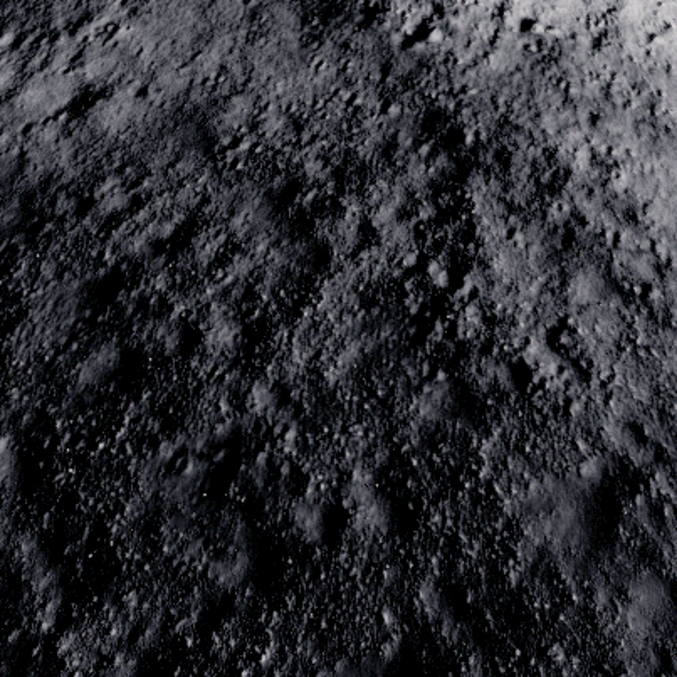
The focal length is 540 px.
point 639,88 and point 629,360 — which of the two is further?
point 639,88

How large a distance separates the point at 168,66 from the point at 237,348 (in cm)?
840

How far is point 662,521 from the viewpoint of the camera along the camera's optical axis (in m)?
8.07

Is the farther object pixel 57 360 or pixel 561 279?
pixel 561 279

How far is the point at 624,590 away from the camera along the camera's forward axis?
7.48 meters

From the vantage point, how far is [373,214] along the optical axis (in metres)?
11.4

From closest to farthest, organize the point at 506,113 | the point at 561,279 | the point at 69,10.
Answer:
the point at 561,279 → the point at 506,113 → the point at 69,10

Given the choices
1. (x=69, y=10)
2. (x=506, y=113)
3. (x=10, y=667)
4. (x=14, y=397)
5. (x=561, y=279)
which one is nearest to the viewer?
(x=10, y=667)

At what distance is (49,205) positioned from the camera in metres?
11.1

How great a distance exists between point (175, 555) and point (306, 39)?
43.6 ft

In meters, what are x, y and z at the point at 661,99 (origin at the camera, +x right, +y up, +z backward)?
(8.35, 6.14, -14.82)

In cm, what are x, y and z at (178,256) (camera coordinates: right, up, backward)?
(-314, 158, -1055)

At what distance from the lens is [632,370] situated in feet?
31.6

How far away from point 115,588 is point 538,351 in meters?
7.89

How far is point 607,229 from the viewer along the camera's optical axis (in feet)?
38.2

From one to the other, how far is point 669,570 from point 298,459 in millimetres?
5603

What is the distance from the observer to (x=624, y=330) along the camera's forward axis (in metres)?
10.1

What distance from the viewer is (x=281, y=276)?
1039 centimetres

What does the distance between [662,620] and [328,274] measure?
298 inches

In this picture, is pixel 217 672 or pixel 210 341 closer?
pixel 217 672

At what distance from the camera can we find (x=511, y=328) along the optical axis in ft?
32.8

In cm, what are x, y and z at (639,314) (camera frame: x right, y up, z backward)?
(562, 40, -1038)

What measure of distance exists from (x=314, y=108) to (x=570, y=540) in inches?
423
